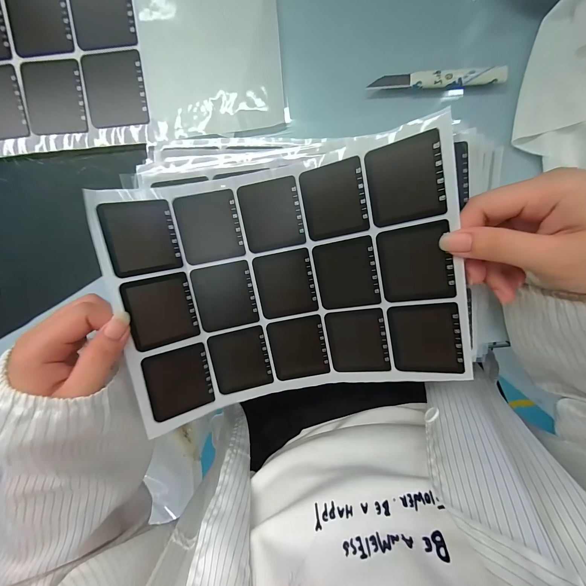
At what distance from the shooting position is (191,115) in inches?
8.92

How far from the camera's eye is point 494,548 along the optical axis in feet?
0.502

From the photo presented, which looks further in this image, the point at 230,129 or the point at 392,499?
the point at 230,129

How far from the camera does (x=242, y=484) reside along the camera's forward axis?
0.804 ft

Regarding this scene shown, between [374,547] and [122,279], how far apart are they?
0.874ft

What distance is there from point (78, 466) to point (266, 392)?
145 mm

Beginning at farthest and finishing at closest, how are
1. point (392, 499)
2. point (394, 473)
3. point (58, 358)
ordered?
point (394, 473)
point (392, 499)
point (58, 358)

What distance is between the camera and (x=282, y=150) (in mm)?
226

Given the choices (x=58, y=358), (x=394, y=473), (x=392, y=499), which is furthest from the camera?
(x=394, y=473)

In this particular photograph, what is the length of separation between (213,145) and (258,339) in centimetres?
17.0

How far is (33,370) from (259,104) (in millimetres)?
255

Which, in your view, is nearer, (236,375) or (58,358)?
(58,358)

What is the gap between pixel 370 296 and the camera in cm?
22.1

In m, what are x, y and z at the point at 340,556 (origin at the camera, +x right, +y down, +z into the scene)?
(0.033, 0.185, 0.191)

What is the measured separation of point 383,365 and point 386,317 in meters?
0.042

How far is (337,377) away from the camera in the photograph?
0.809ft

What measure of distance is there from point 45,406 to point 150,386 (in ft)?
0.203

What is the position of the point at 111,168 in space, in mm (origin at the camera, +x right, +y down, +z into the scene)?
(-157, -108, 235)

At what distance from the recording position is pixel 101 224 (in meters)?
0.198

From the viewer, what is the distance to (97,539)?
0.836ft

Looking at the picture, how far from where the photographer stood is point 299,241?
0.758 ft

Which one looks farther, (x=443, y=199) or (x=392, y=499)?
(x=392, y=499)

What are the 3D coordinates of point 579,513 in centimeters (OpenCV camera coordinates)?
(17.6, 13.5, 16.7)
